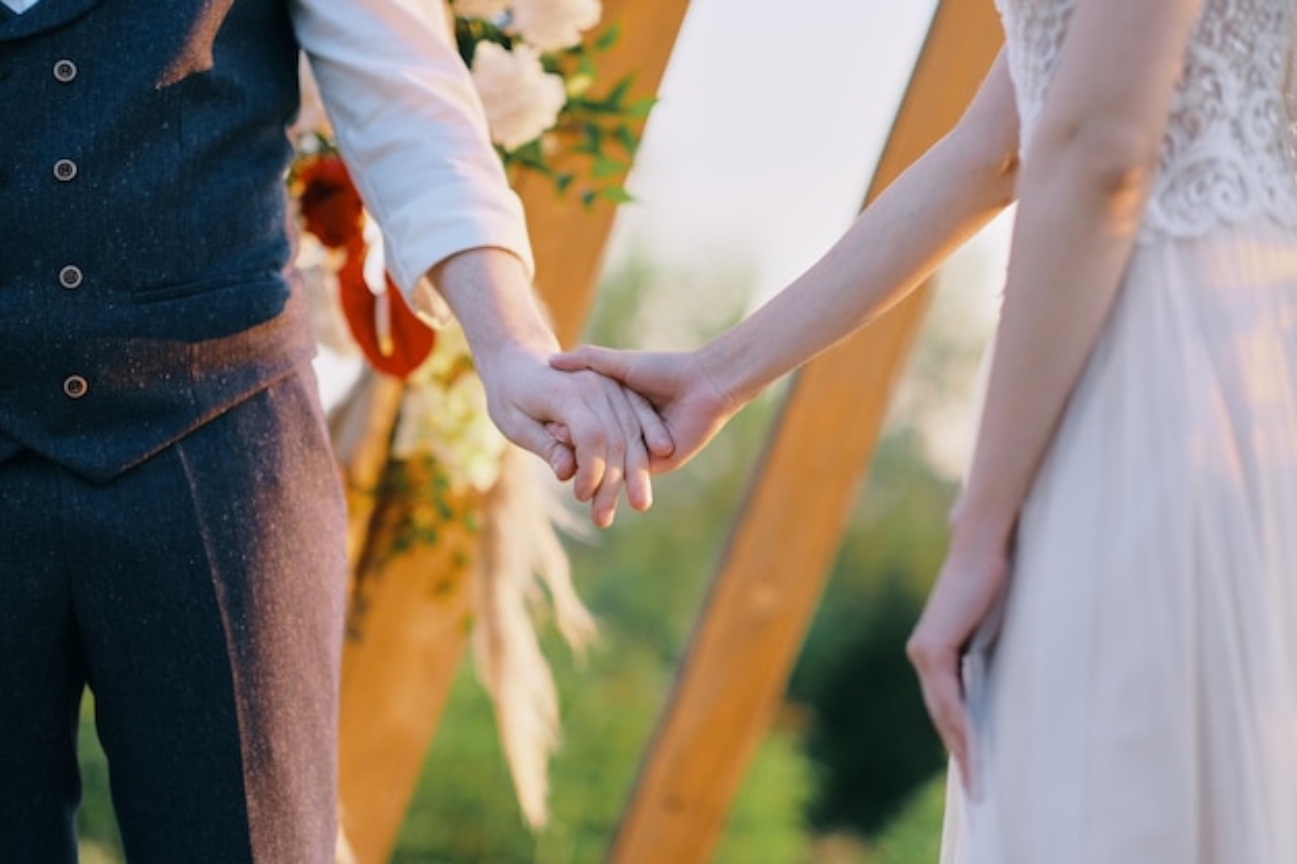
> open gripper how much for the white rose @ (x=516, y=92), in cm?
Approximately 8.0 centimetres.
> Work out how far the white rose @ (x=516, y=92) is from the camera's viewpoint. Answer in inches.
Approximately 76.6 inches.
